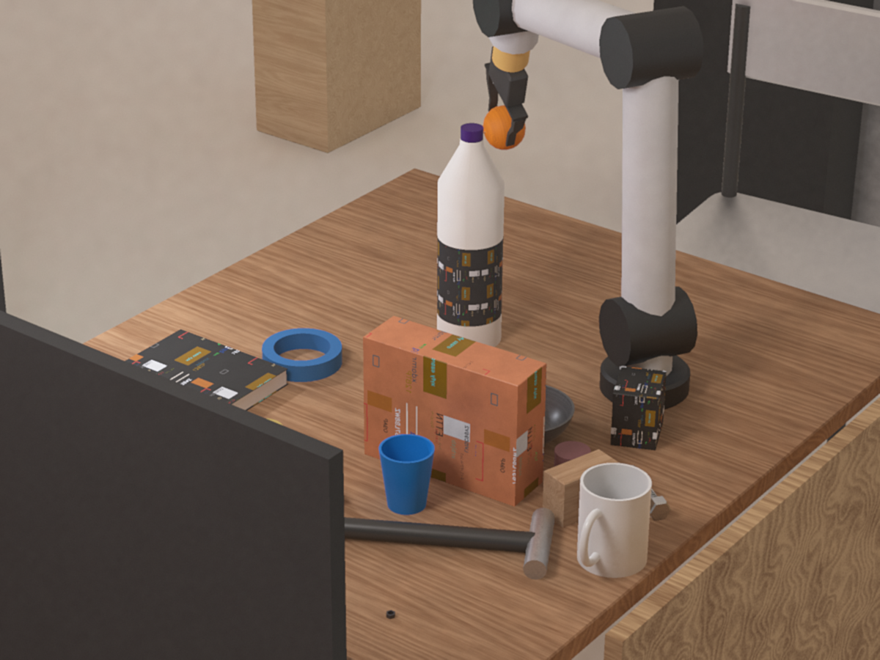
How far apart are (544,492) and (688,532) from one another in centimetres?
17.5

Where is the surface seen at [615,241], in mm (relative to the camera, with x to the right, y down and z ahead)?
(262, -132, 3262)

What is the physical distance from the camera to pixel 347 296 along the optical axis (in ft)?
10.164

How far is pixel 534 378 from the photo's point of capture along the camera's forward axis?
2569 millimetres

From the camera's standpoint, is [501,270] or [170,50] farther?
[170,50]

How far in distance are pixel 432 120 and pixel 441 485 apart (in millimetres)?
2863

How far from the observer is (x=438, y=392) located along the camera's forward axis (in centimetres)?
261.0

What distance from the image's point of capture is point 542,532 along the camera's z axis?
8.265ft

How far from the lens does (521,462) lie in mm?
2599

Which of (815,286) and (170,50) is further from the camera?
(170,50)

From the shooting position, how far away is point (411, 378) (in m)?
2.625

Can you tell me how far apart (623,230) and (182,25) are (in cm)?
346.7

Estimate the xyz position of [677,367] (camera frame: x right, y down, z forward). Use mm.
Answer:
(309, 49, 2849)

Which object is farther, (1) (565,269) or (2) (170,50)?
(2) (170,50)

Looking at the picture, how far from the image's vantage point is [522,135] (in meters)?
3.133

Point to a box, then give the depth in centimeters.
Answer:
(457, 406), 260.1 centimeters

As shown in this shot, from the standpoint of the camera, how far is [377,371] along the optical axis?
2.651m

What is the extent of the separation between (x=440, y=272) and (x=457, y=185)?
0.137 metres
